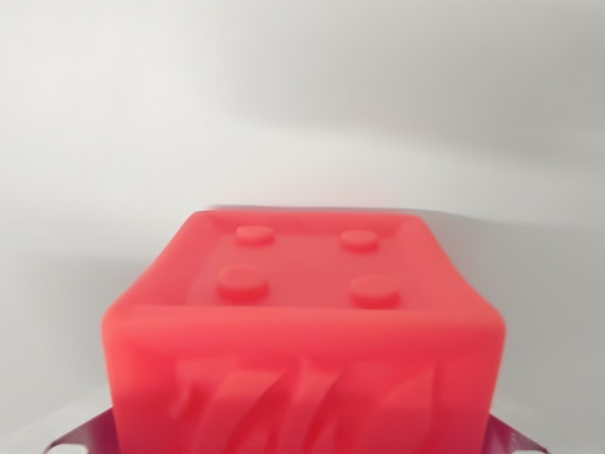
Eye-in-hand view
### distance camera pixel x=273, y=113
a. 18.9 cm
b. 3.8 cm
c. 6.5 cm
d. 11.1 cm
d

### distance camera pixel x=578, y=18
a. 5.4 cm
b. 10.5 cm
b

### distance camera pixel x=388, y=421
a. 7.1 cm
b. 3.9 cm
a

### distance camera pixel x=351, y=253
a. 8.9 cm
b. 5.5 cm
a

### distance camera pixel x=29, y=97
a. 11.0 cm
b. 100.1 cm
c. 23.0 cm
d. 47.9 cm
a

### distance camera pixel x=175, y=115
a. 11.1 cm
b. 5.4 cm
a

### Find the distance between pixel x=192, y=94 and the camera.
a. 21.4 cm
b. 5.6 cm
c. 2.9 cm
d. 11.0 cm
d

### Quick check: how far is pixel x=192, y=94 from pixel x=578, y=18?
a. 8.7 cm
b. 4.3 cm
a

